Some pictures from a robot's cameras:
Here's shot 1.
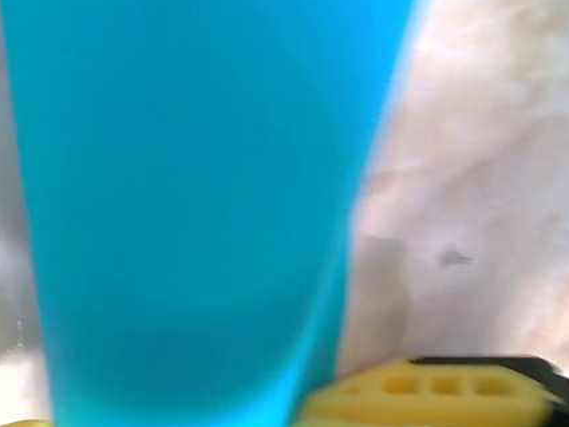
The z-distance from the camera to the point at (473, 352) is 20 cm.
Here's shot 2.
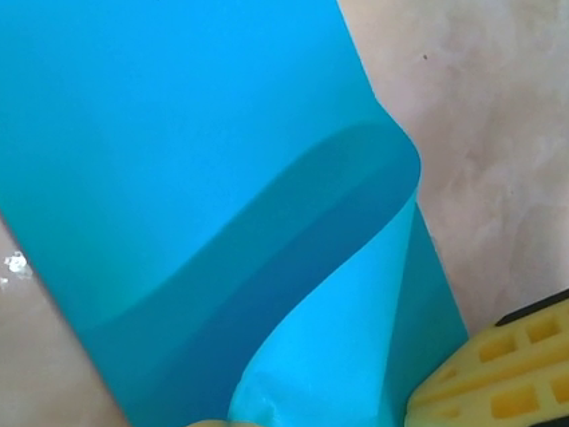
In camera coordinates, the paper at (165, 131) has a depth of 11 cm.
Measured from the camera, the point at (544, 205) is 19 cm away.
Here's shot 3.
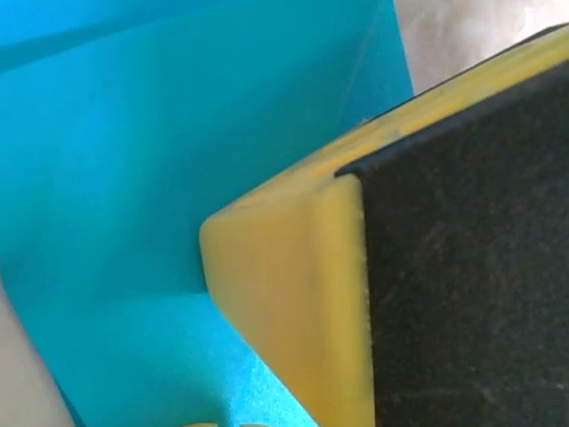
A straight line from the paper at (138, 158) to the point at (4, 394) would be 4 cm long.
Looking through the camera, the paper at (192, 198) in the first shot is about 11 cm away.
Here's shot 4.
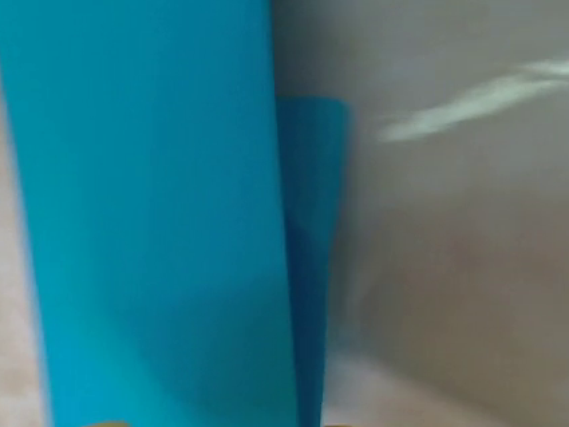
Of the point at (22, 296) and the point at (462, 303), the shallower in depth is the point at (462, 303).
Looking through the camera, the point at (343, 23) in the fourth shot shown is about 9 cm away.
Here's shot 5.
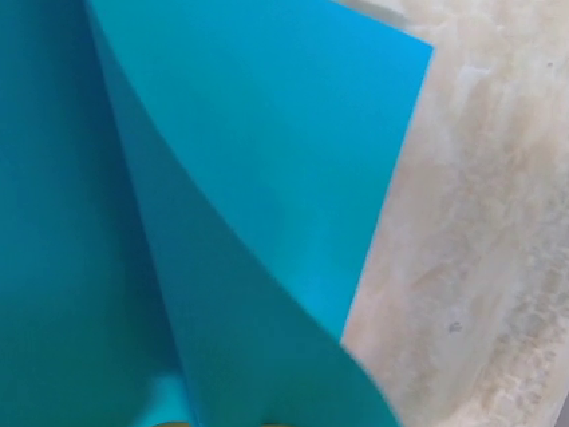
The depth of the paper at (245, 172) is 10 cm.
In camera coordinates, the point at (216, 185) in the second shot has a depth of 11 cm.
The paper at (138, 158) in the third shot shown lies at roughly 8 cm from the camera.
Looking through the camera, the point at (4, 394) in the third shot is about 7 cm away.
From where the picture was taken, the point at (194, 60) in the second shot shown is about 11 cm away.
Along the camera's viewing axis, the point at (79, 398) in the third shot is 7 cm out.
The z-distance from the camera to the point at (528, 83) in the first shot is 16 cm.
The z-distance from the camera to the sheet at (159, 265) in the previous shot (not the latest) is 11 cm.
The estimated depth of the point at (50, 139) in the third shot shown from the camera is 7 cm.
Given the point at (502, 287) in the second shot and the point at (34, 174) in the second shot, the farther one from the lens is the point at (502, 287) in the second shot.
